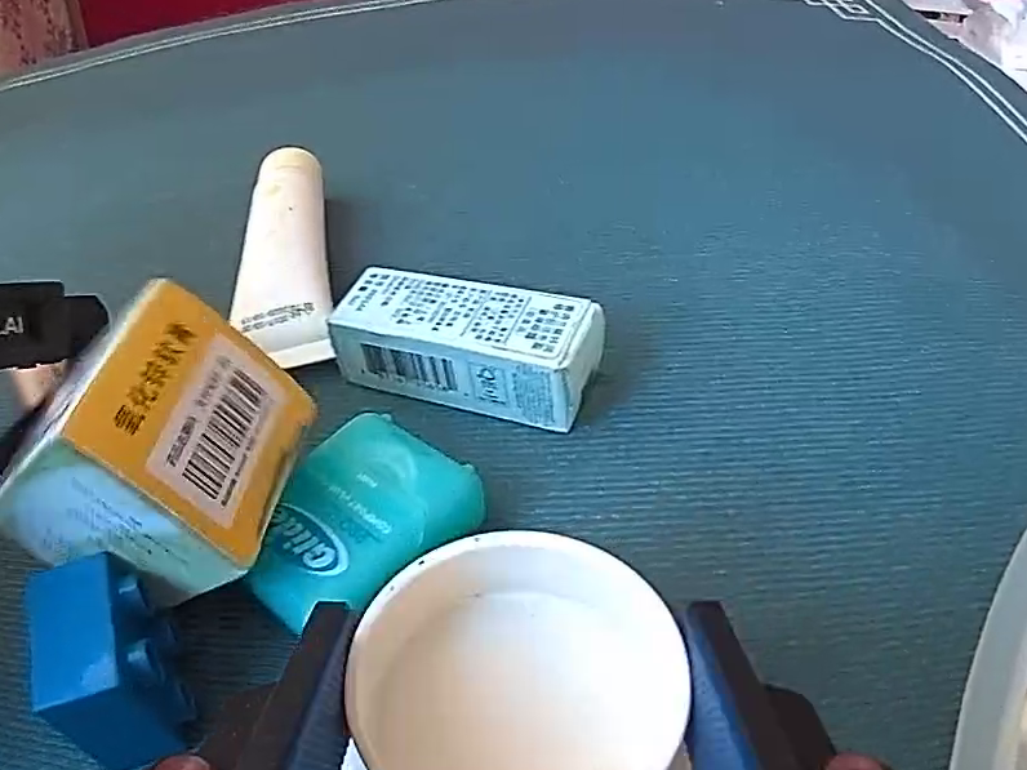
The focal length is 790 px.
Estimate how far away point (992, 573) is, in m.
0.15
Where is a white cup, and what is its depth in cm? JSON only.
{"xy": [518, 688], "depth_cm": 10.6}
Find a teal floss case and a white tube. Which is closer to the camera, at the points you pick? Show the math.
Teal floss case: pixel (374, 495), depth: about 16.1 cm
White tube: pixel (281, 303), depth: about 21.4 cm
Depths: 16.1 < 21.4
Answer: teal floss case
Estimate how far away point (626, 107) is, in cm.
32.2
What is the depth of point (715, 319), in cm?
21.7
